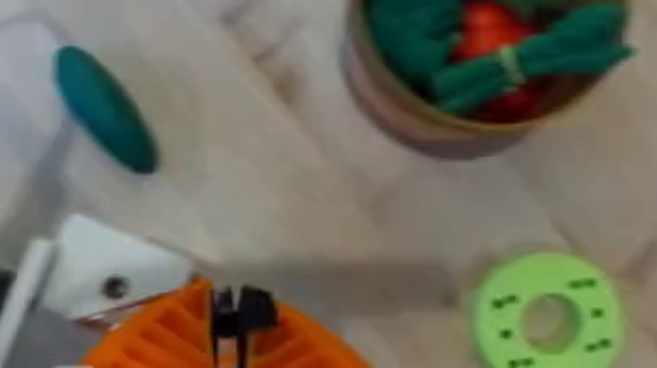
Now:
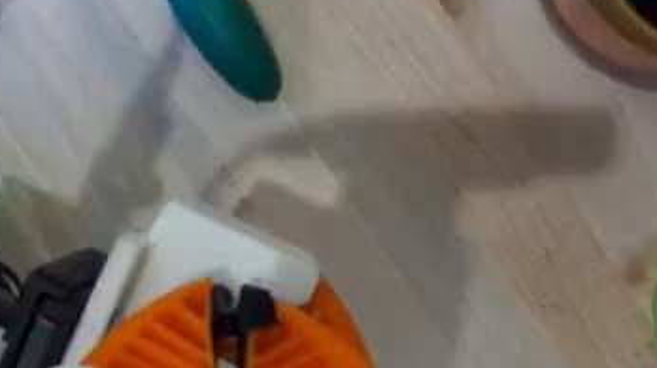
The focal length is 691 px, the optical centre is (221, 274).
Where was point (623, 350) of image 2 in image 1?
[448, 363]
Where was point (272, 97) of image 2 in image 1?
[151, 169]
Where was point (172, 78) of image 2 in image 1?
[66, 156]
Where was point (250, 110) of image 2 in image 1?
[133, 181]
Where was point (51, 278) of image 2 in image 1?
out of view
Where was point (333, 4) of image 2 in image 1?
[197, 96]
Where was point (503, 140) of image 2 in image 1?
[337, 198]
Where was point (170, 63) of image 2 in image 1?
[64, 143]
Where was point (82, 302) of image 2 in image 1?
[2, 293]
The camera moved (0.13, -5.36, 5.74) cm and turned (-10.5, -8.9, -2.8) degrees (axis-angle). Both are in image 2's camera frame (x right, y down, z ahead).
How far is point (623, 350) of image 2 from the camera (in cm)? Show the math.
In image 1: (448, 363)
Lens distortion: small
Corrected for the turn = (448, 363) rotated by (10.5, 8.9, 2.8) degrees = (570, 252)
Parallax in y = 252 − 350 = -98 px
Pixels from centre = 252 − 274 = -22 px
Depth = (focal length × move down − pixels from centre × move ahead) / parallax = (691 × (-5.36) − (-22) × 5.74) / (-98) = (-3703.76 − (-126.28)) / (-98) = -3577.48 / (-98) = 36.5 cm
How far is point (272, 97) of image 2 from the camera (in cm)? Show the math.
In image 1: (151, 169)
Lens distortion: small
Corrected for the turn = (151, 169) rotated by (10.5, 8.9, 2.8) degrees = (267, 34)
Parallax in y = 34 − 97 = -63 px
Pixels from centre = 34 − 274 = -240 px
Depth = (focal length × move down − pixels from centre × move ahead) / parallax = (691 × (-5.36) − (-240) × 5.74) / (-63) = (-3703.76 − (-1377.6)) / (-63) = -2326.16 / (-63) = 36.9 cm
